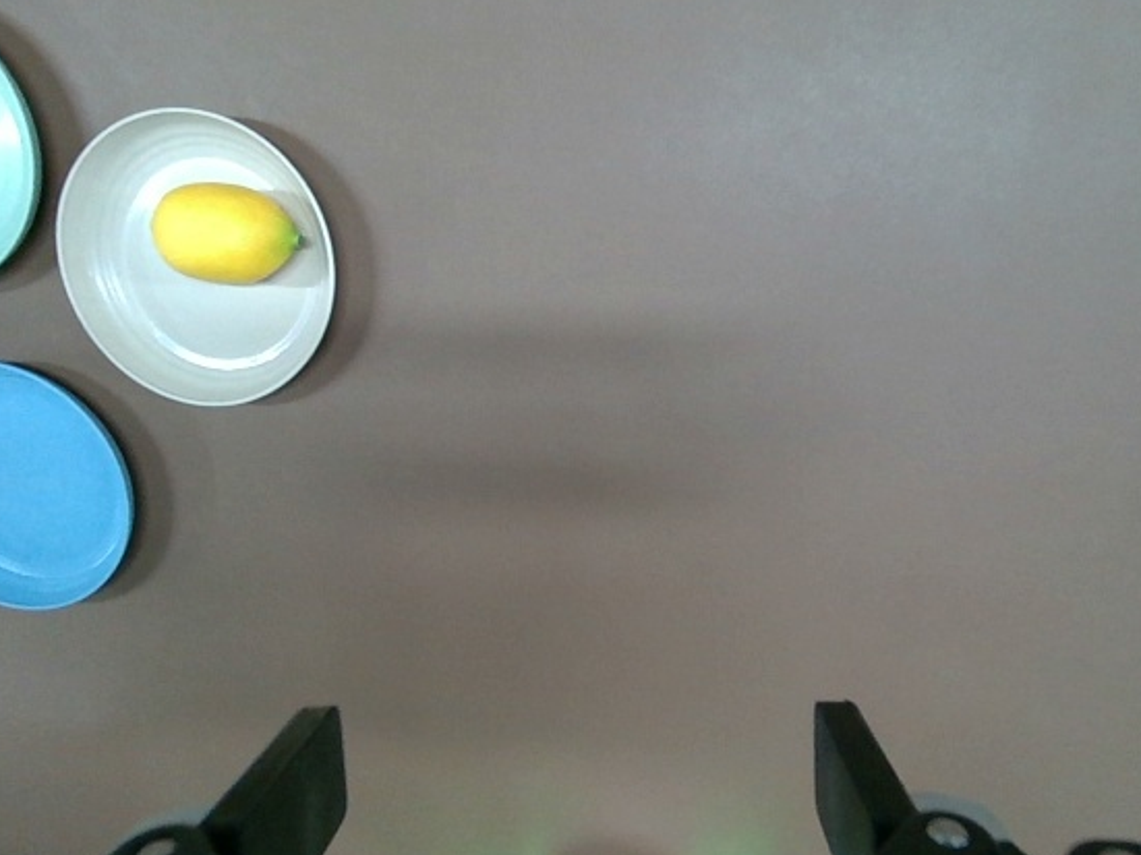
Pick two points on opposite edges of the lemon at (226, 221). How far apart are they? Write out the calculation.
Physical size ≈ 6.3 cm
Edge pixels: (218, 283), (232, 185)
Size in the image = √((232 − 218)² + (283 − 185)²) = 99 px
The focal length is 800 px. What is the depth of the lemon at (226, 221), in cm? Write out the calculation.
Depth = focal length × physical size / size in the image = 800 × 6.3 / 99 = 50.9 cm
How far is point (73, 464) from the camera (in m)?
0.604
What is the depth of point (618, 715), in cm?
61.7
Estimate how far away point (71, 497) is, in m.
0.611
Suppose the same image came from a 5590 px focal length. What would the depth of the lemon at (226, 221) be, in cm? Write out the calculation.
Depth = focal length × physical size / size in the image = 5590 × 6.3 / 99 = 355.7 cm
